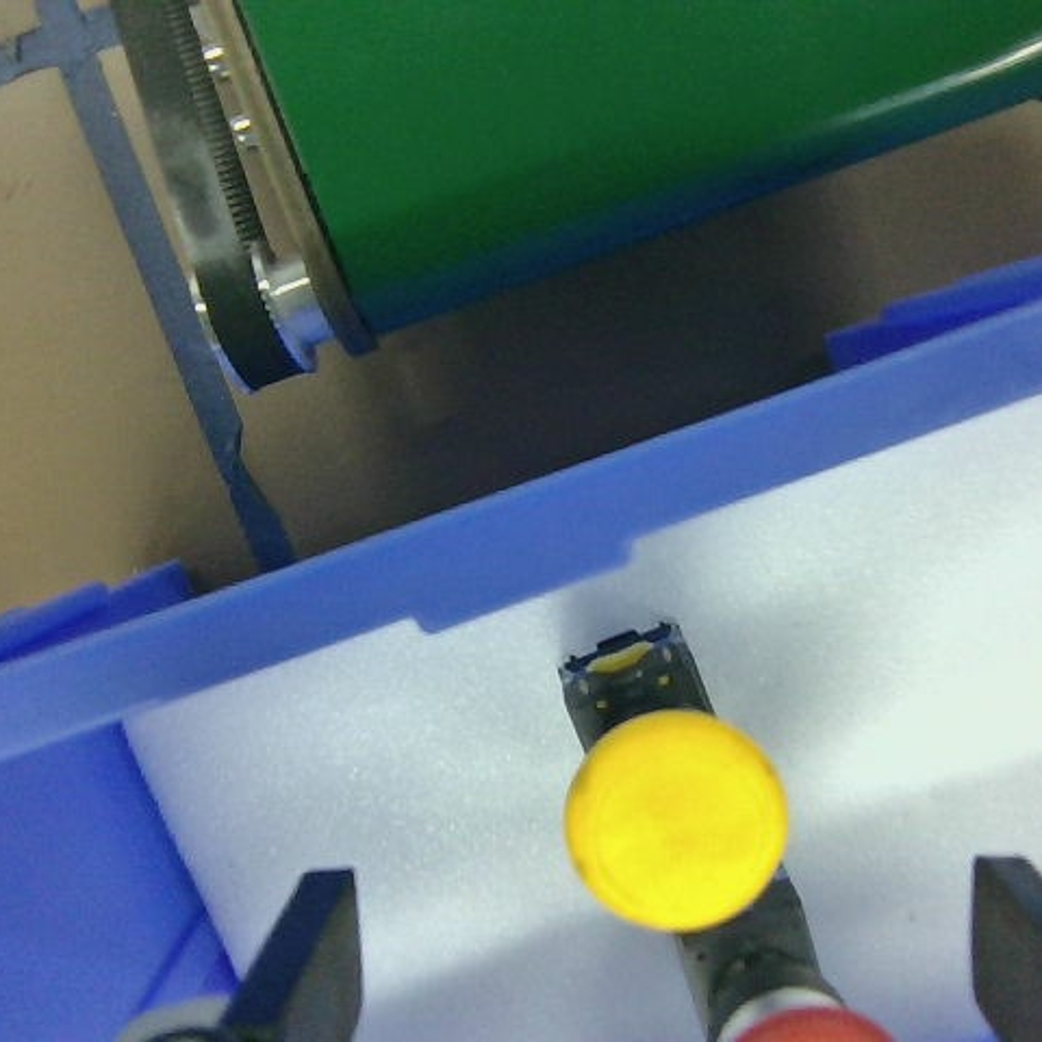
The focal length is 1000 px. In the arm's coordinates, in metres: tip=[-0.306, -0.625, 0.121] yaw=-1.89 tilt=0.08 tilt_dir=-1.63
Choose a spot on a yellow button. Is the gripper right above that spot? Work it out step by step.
Yellow button: at (676, 812)
Where the gripper would land: (653, 870)
Offset right in the picture ≈ 0.004 m
Offset up in the picture ≈ 0.010 m
Picture right, in the arm's axes = (cos(yaw), sin(yaw)) = (cos(-1.89), sin(-1.89)) = (-0.314, -0.949)
Picture up, in the arm's axes = (-sin(yaw), cos(yaw)) = (0.949, -0.314)
Move = offset right * picture right + offset up * picture up = 0.004 * (-0.314, -0.949) + 0.010 * (0.949, -0.314) = (0.008, -0.007) m
Target = tip + move = (-0.306, -0.625) + (0.008, -0.007) = (-0.298, -0.632) m
Length of the move = sqrt(0.008^2 + (-0.007)^2) = 0.011 m
Lined up (within 0.02 m)? 0.011 < 0.02, so yes
